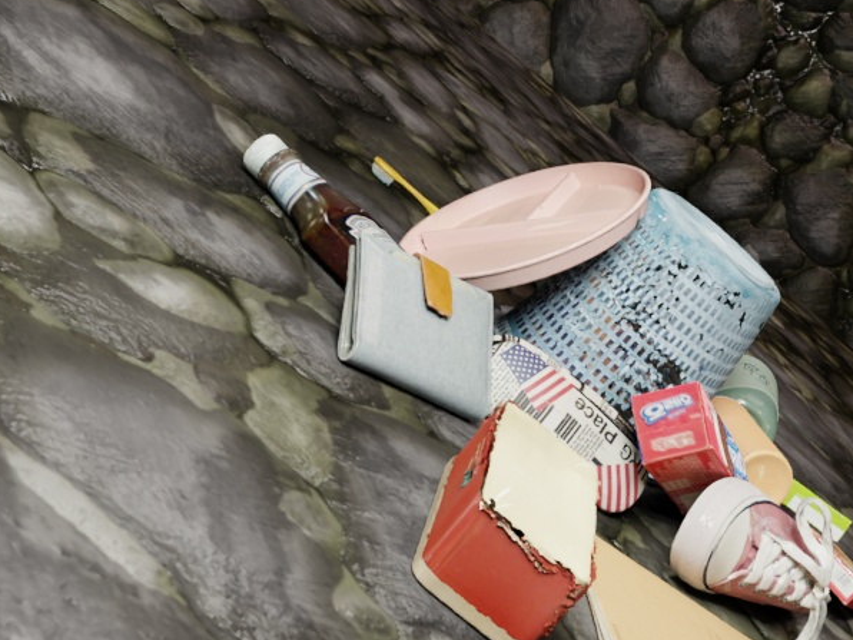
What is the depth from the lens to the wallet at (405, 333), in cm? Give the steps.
Edge pixels: (350, 221), (478, 422)
Real size parallel to the image plane ≈ 16.9 cm
Size in the image = √((478 - 350)² + (422 - 221)²) = 238 px
Focal length ≈ 1310 px
Distance = focal length · real size / size in the image = 1310 · 16.9 / 238 = 93.0 cm
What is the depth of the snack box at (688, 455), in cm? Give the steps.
Edge pixels: (632, 396), (690, 506)
Real size parallel to the image plane ≈ 9.9 cm
Size in the image = √((690 - 632)² + (506 - 396)²) = 124 px
Distance = focal length · real size / size in the image = 1310 · 9.9 / 124 = 104.6 cm
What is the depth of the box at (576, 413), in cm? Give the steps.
Edge pixels: (492, 343), (643, 489)
Real size parallel to the image plane ≈ 16.2 cm
Size in the image = √((643 - 492)² + (489 - 343)²) = 210 px
Distance = focal length · real size / size in the image = 1310 · 16.2 / 210 = 101.1 cm
